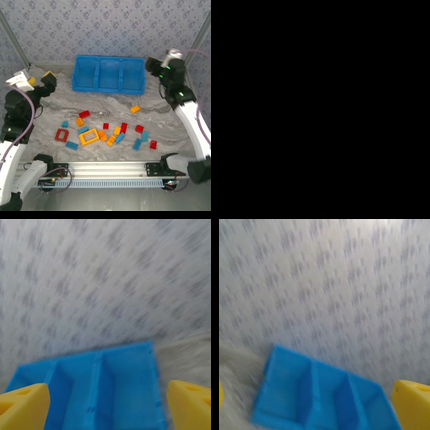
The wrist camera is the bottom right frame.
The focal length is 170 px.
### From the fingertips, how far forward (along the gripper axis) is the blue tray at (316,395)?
288 mm

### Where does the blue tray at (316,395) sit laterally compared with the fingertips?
right: 28 mm

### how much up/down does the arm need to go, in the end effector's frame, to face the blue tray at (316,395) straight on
down: 321 mm

